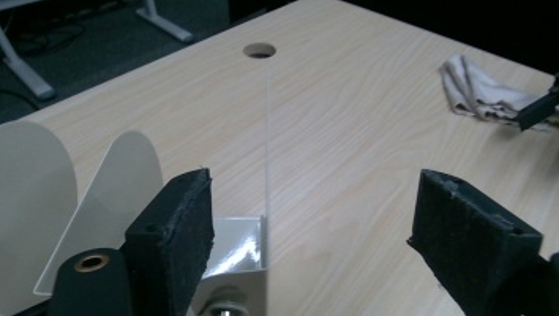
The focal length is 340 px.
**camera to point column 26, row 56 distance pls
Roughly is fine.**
About 176 cm

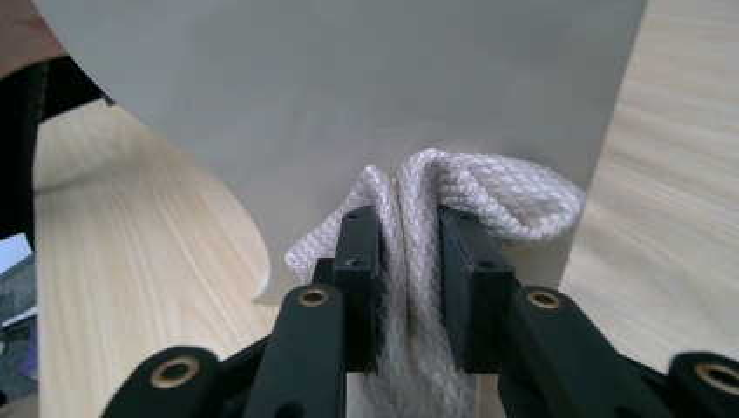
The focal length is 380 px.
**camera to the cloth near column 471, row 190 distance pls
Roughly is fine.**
About 9 cm

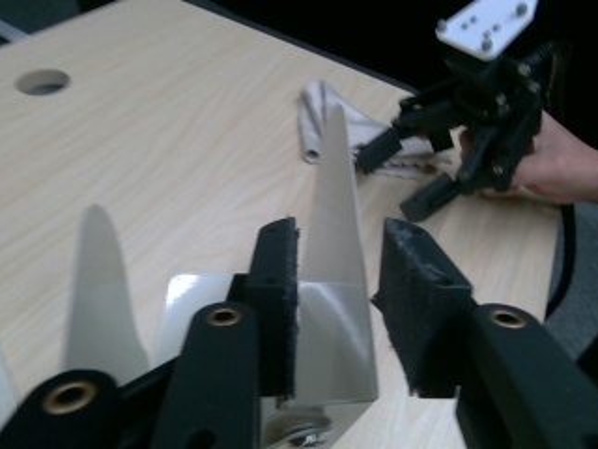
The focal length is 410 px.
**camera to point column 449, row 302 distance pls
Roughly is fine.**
About 7 cm

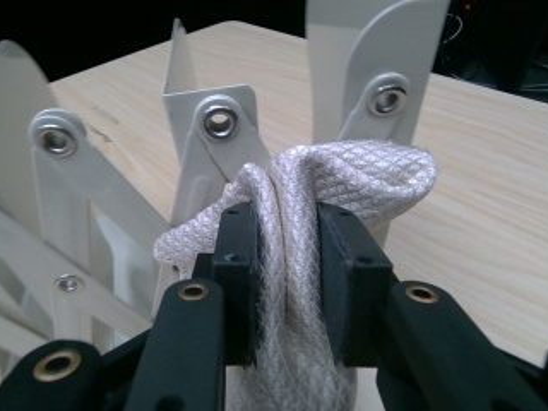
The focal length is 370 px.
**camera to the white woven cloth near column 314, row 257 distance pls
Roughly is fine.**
About 9 cm

